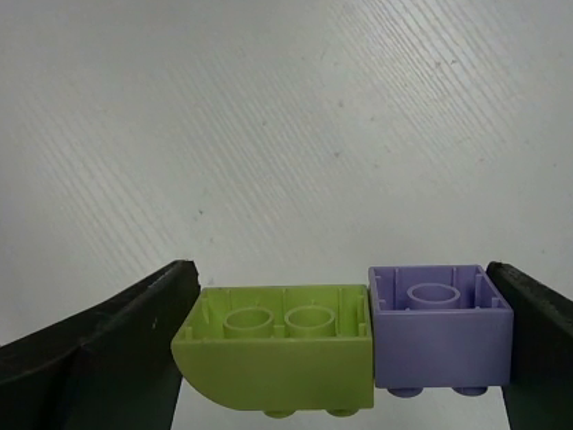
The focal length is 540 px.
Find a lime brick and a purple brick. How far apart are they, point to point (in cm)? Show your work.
Lime brick: at (278, 345), depth ≈ 12.4 cm
Purple brick: at (440, 324), depth ≈ 12.1 cm
Gap in the image plane ≈ 3.7 cm
Depth gap = 12.4 - 12.1 = 0.3 cm
Straight-line distance = √(gap in the image plane² + depth gap²) = √(3.7² + 0.3²) = 3.7 cm
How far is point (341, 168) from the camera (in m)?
0.27
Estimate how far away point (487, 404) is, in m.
0.26
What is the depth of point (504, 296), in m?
0.13
